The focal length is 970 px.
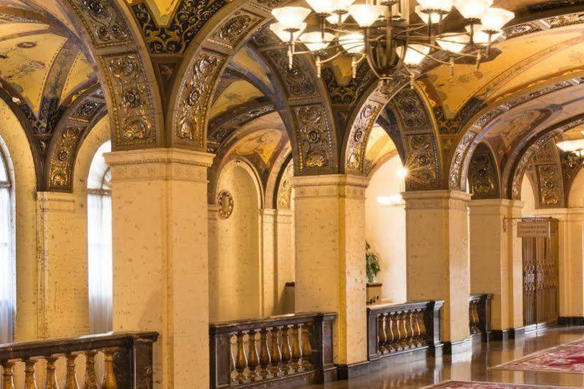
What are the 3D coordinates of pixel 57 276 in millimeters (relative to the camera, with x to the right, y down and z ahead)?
(-4090, 1428, 16697)

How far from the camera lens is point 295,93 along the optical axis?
1233cm

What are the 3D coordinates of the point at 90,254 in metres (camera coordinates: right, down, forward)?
(-3.95, 1.18, 18.83)

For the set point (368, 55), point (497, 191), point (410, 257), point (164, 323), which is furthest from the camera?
point (497, 191)

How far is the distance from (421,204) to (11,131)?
6.82 m

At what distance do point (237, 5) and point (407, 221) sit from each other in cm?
706

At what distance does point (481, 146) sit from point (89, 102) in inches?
274

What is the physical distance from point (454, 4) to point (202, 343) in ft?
15.7

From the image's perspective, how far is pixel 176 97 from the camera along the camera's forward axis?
9.22 metres

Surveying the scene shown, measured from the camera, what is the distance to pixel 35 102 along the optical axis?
15665 mm

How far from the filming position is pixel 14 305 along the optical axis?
1662 cm

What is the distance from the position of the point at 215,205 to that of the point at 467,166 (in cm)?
662

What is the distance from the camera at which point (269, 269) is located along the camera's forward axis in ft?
72.0

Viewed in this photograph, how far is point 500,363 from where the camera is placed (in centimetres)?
1377

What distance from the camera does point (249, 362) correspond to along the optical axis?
34.6 feet

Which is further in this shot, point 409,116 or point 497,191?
point 497,191

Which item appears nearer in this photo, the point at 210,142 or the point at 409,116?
the point at 409,116

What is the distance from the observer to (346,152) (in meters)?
12.4

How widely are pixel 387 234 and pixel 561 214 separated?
12.8 feet

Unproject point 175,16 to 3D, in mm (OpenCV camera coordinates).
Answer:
(-1080, -1640, 8988)

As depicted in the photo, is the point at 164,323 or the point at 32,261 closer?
the point at 164,323

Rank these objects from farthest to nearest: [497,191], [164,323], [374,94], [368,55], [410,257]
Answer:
[497,191], [410,257], [374,94], [164,323], [368,55]

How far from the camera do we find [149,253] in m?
9.19
